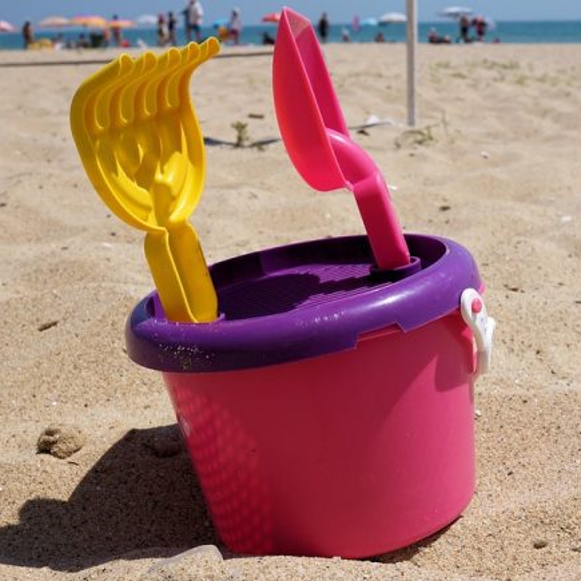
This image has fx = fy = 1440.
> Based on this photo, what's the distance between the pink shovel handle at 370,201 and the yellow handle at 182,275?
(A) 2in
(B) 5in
B
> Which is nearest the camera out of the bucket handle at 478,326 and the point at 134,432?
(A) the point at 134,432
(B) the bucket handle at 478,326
B
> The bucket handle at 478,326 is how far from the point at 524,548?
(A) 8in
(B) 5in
B
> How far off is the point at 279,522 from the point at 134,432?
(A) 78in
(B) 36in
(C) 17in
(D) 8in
D
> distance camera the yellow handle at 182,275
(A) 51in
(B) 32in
B
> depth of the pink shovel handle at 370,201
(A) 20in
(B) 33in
B
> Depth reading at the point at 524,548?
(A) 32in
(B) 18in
A
